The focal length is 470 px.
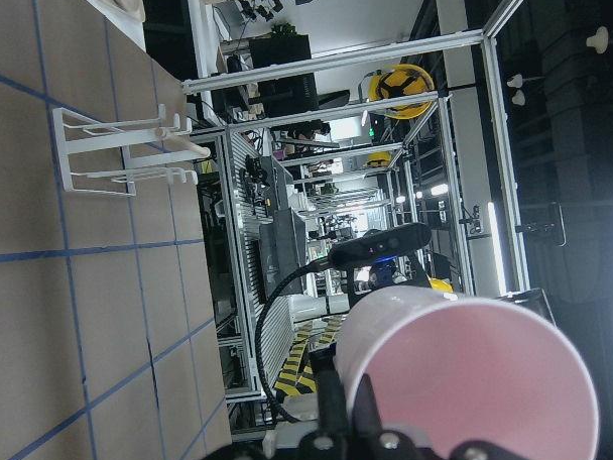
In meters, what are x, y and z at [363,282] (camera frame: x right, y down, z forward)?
(0.047, 0.044, 0.384)

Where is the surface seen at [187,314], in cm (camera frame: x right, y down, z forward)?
(-30.6, 21.6, 119.8)

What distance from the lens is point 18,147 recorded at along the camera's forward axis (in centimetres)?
64.0

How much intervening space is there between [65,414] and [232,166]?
4.939 ft

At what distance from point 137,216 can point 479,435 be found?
0.916m

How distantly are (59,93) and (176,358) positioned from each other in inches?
24.56

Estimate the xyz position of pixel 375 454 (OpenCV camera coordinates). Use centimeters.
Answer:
(1.6, 5.2, 10.8)

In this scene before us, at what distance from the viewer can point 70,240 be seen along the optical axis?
72.8 centimetres

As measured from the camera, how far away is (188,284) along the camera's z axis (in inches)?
48.73

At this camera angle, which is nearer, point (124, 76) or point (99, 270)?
point (99, 270)

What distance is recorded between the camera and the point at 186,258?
1.247m

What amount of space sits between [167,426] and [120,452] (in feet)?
0.681

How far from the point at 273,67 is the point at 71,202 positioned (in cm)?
86.4

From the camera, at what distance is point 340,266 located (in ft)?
1.246

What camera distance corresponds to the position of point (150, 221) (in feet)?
3.454

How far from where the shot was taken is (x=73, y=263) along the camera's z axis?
0.729 metres

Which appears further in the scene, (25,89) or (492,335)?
(25,89)

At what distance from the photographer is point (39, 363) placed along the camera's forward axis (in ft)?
2.032

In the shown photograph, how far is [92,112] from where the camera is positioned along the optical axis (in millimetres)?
859

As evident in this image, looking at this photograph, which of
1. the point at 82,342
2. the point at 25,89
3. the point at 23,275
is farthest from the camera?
the point at 82,342

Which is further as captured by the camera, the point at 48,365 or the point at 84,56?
the point at 84,56

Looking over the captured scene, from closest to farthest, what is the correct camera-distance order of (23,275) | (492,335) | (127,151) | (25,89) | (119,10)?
(492,335) → (23,275) → (25,89) → (127,151) → (119,10)

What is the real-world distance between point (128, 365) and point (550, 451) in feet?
2.720
